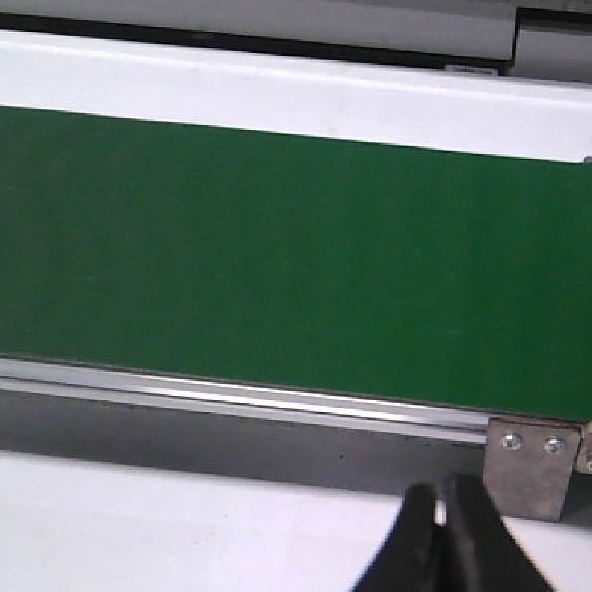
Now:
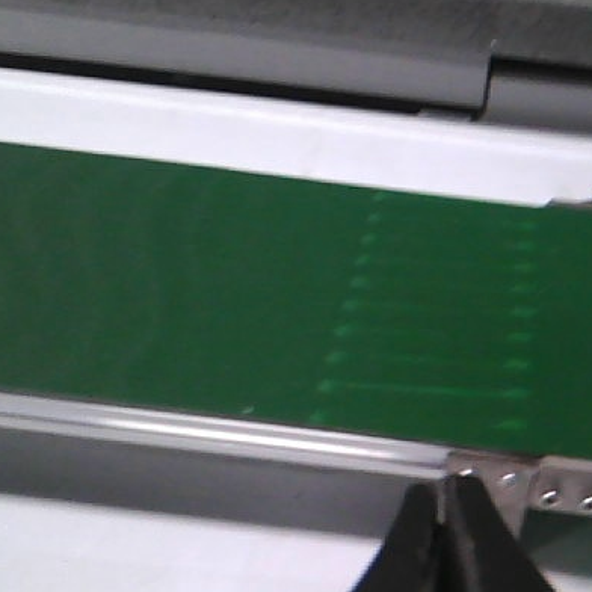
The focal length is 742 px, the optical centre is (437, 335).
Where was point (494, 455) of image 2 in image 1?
[537, 421]
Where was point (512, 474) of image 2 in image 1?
[556, 440]
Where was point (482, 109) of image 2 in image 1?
[510, 63]
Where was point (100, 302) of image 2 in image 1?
[133, 269]
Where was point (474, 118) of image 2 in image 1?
[502, 72]
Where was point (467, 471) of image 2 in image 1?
[509, 438]
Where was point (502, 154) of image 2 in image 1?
[533, 109]
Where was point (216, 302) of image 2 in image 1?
[250, 267]
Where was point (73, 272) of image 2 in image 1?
[104, 238]
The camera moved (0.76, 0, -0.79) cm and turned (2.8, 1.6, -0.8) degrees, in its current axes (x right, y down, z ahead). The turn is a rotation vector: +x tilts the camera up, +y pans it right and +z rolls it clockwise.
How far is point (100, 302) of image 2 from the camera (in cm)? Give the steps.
Same point in image 1: (133, 269)
Lens distortion: small
Without the rotation = (133, 269) rotated by (-2.8, -1.6, 0.8) degrees = (110, 300)
Shift in x = 110 - 100 = 10 px
Pixels from centre = 110 - 437 = -327 px
Depth = (focal length × move right - pixels from centre × move ahead) / shift = (742 × 0.76 - (-327) × (-0.79)) / 10 = (563.92 - 258.33) / 10 = 305.59 / 10 = 30.6 cm
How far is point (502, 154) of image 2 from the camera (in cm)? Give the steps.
Same point in image 1: (533, 109)
Lens distortion: small
Without the rotation = (533, 109) rotated by (-2.8, -1.6, 0.8) degrees = (514, 150)
Shift in x = 514 - 502 = 12 px
Pixels from centre = 514 - 437 = 77 px
Depth = (focal length × move right - pixels from centre × move ahead) / shift = (742 × 0.76 - 77 × (-0.79)) / 12 = (563.92 - (-60.83)) / 12 = 624.75 / 12 = 52.1 cm
